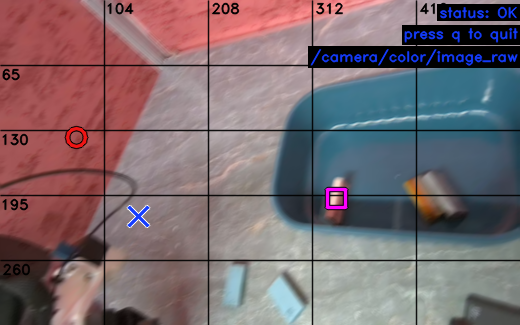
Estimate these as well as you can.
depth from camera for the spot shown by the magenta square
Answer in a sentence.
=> That's 12.2 inches.
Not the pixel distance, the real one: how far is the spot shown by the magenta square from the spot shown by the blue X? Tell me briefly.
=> roughly 14.9 inches
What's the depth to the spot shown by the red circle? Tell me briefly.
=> Depth: 26.0 inches.
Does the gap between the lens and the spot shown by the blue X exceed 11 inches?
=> Yes
